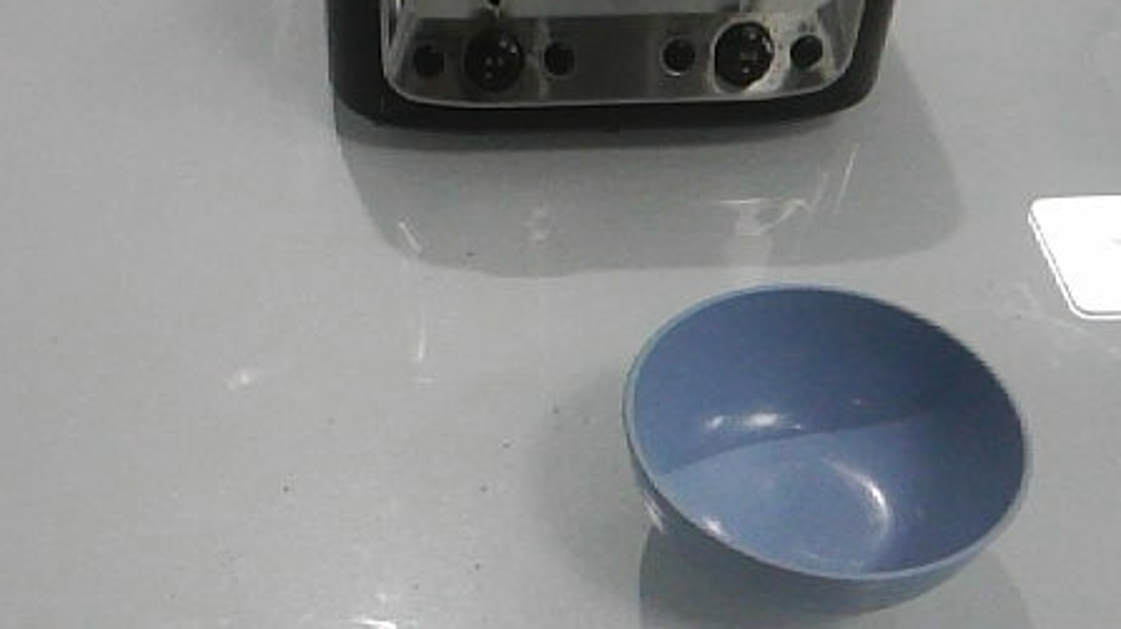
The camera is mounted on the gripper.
The breadth of the blue bowl @ (818, 439) is about 13.3 centimeters.
